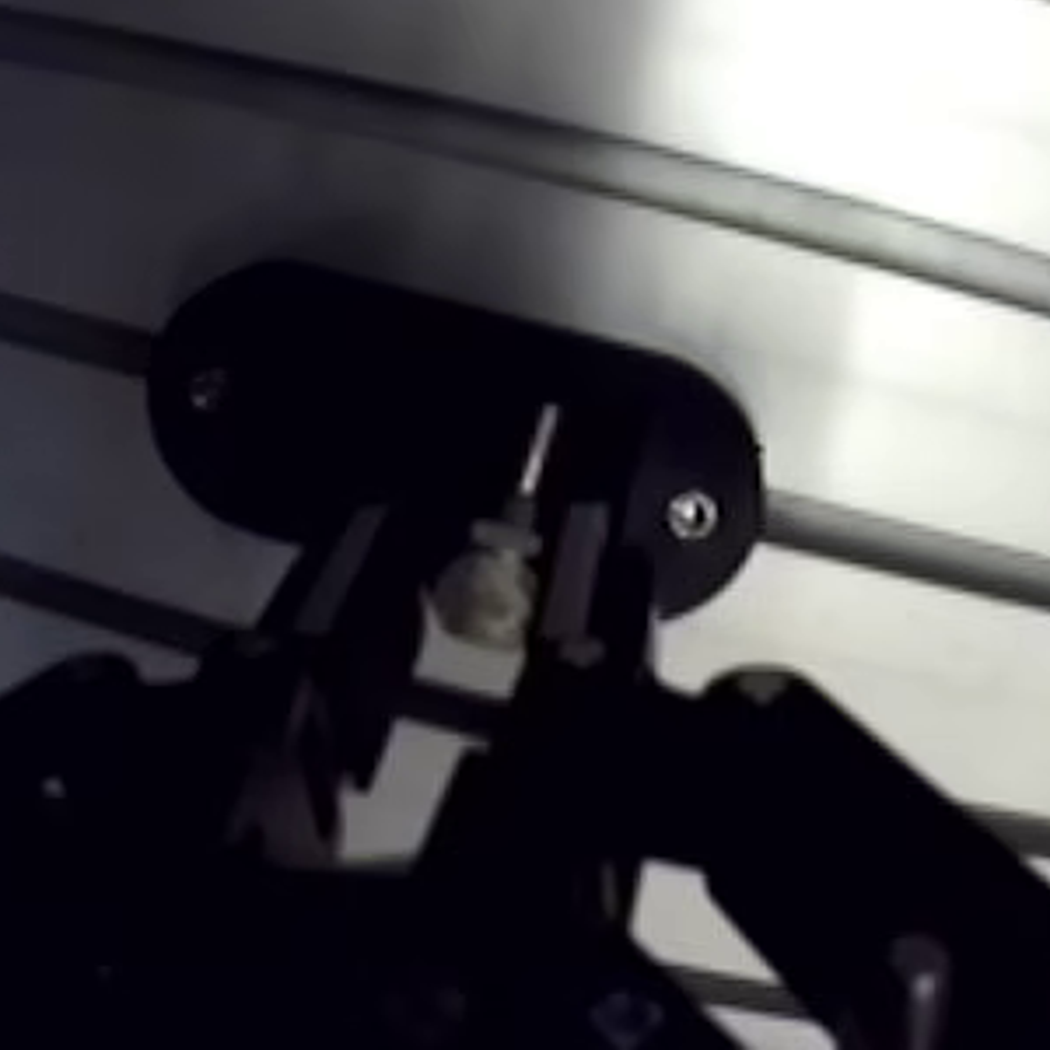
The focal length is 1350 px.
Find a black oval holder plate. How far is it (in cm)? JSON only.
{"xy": [351, 393], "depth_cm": 21.1}
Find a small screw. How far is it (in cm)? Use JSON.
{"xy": [694, 512], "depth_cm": 21.7}
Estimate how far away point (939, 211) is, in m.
0.21
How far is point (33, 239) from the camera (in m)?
0.21
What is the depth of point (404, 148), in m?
0.21
